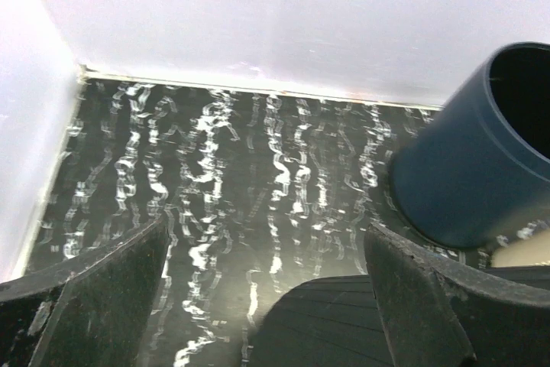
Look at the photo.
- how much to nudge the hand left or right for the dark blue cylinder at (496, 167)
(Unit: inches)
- right by 11.3in
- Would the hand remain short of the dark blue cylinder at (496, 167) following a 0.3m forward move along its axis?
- no
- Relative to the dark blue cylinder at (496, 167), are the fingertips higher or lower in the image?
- lower
